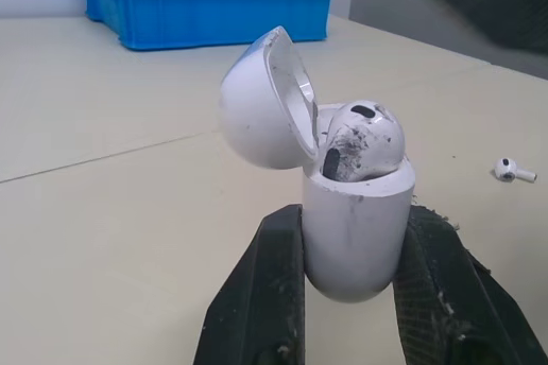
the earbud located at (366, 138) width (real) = 13 millimeters
